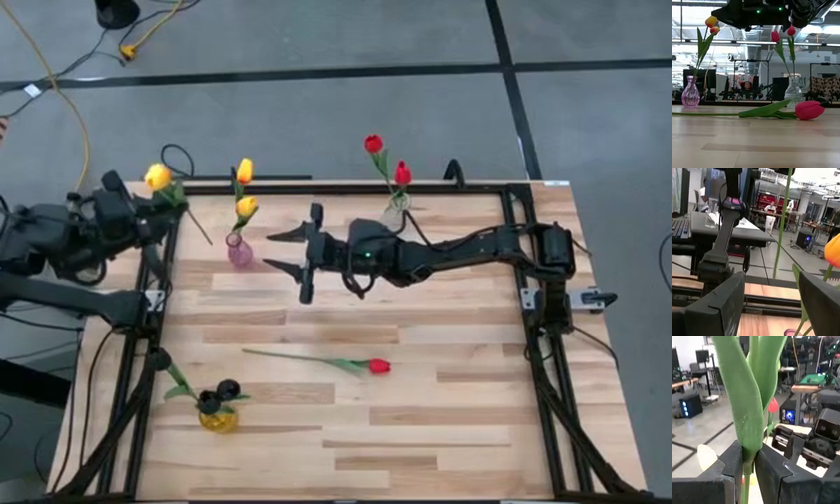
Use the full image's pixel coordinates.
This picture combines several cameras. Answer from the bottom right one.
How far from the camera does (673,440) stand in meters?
2.57

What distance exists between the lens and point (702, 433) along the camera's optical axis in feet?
9.18

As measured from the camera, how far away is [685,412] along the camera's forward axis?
3388 mm

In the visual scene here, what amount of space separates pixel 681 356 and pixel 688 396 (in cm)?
208.7

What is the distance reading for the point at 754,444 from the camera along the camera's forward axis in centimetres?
9.1

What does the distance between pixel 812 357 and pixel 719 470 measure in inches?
195.24

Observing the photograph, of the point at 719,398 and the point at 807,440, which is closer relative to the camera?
the point at 807,440

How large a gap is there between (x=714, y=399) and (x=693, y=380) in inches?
39.38

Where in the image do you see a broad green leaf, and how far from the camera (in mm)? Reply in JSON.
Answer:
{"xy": [746, 437], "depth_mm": 89}

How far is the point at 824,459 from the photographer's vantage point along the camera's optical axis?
0.30m

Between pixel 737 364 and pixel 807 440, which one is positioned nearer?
pixel 737 364

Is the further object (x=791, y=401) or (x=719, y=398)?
(x=719, y=398)

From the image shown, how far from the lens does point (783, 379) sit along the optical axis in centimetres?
477.0

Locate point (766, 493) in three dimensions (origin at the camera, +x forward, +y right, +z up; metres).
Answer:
(0.080, 0.005, -0.038)

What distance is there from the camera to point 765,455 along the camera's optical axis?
0.08 meters

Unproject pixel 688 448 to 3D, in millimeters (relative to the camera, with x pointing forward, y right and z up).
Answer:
(2330, -1099, -462)

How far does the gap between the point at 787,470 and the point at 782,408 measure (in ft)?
8.04

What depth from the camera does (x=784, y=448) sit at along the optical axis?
0.35 metres
